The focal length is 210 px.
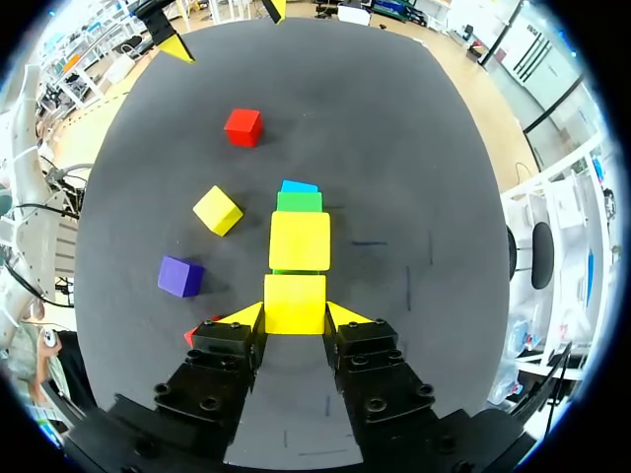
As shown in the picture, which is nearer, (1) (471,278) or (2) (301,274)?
(2) (301,274)

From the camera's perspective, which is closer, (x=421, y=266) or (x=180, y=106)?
(x=421, y=266)

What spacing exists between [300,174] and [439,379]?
29.8 centimetres

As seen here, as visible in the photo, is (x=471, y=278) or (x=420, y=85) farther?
(x=420, y=85)

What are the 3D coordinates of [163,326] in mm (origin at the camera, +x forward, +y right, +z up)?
(168, -149, -104)

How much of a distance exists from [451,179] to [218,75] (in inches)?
14.77

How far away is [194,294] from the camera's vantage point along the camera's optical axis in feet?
0.565

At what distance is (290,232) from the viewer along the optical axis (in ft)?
0.327

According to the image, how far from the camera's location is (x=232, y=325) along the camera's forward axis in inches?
3.08

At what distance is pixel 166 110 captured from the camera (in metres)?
0.227

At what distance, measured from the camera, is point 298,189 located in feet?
0.559

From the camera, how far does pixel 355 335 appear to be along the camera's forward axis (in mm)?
72

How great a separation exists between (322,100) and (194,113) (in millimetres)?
174

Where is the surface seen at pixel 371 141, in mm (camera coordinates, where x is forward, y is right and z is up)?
(222, 81, 105)

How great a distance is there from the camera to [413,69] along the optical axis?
0.890ft

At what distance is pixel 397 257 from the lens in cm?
19.4

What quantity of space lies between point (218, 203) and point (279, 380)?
0.177m

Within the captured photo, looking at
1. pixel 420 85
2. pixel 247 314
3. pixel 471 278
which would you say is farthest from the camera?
pixel 420 85

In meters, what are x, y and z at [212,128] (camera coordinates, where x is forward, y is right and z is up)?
(0.219, -0.111, 0.125)

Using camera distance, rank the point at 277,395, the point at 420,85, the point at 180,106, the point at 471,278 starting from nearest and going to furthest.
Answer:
the point at 277,395 < the point at 471,278 < the point at 180,106 < the point at 420,85

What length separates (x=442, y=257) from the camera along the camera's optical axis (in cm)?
19.5

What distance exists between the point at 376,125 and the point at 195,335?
0.273 meters

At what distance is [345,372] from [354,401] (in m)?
0.013
